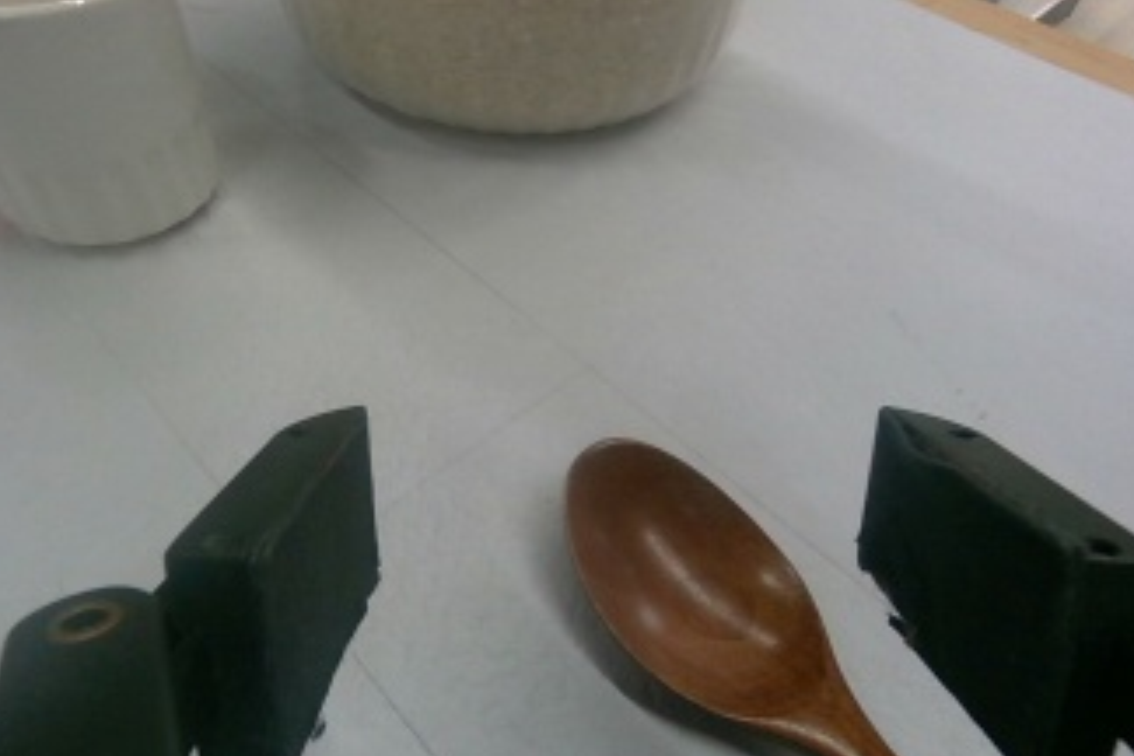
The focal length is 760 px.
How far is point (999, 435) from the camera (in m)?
0.203
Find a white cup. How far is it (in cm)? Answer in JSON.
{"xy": [61, 75], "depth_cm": 17.8}
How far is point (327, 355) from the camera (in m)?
0.202
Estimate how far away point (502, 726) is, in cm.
14.6
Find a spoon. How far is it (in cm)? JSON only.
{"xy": [698, 596], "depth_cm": 14.9}
